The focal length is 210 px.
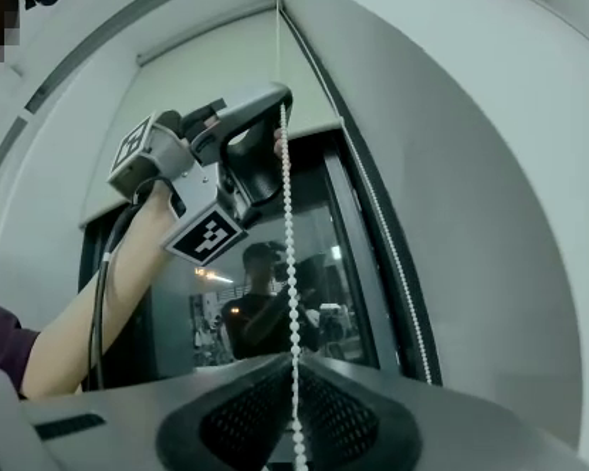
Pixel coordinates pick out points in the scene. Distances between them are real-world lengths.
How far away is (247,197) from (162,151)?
0.090 m

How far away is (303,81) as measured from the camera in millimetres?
466

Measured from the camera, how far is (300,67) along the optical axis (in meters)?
0.491

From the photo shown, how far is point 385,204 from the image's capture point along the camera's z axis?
33.9cm

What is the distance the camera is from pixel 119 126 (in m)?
0.602

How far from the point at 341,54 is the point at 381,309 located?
0.476 meters

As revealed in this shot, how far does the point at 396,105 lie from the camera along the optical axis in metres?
0.232

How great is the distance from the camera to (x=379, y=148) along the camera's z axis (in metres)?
0.330

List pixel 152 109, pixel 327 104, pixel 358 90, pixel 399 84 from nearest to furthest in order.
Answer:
pixel 399 84 → pixel 358 90 → pixel 327 104 → pixel 152 109

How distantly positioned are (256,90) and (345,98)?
0.320 metres

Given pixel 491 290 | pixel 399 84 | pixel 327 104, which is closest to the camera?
pixel 491 290

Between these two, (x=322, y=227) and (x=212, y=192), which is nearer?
(x=212, y=192)

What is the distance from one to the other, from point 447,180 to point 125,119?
37.31 inches

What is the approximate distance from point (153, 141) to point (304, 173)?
0.316 meters

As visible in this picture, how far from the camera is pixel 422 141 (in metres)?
0.208

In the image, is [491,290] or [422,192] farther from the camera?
[422,192]

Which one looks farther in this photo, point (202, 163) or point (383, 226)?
point (383, 226)

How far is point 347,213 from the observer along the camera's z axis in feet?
1.275

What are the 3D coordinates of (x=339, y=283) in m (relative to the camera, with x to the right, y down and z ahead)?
(0.080, 0.083, 0.366)

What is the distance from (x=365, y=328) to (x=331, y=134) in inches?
15.51

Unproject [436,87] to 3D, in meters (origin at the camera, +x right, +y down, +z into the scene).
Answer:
(0.127, -0.134, 0.151)

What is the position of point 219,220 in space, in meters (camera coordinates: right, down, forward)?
(-0.060, -0.012, 0.166)

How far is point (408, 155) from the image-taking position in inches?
9.84
